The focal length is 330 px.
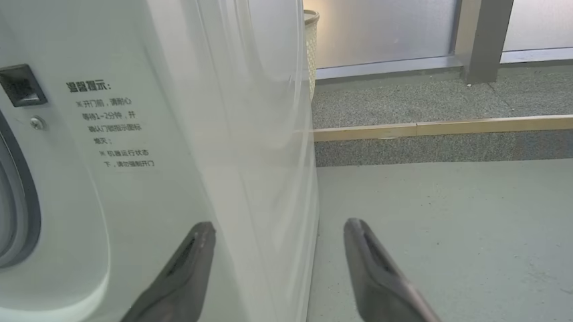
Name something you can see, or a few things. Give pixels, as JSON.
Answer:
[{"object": "frosted glass wall", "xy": [388, 5]}]

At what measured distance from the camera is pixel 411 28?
3.431 ft

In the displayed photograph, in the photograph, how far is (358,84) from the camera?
3.529 ft

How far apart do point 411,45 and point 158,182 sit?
3.541 ft

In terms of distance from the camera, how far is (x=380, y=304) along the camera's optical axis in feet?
0.250

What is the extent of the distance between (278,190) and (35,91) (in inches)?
8.92

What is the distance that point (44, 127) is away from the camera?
0.190 meters

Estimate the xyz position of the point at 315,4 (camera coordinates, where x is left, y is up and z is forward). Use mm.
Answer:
(-87, 476, 1031)

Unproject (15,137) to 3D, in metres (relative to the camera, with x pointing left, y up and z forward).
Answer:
(0.172, 0.015, 0.202)

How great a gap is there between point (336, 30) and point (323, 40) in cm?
5.1

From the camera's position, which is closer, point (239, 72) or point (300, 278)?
point (239, 72)

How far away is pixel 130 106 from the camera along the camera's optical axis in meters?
0.153

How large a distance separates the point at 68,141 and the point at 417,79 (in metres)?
1.062

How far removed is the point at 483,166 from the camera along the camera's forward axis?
2.817 feet

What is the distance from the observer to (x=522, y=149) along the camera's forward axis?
84.0cm

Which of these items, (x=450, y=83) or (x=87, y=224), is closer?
(x=87, y=224)

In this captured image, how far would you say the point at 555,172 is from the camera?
80.2 cm

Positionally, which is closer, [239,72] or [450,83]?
[239,72]
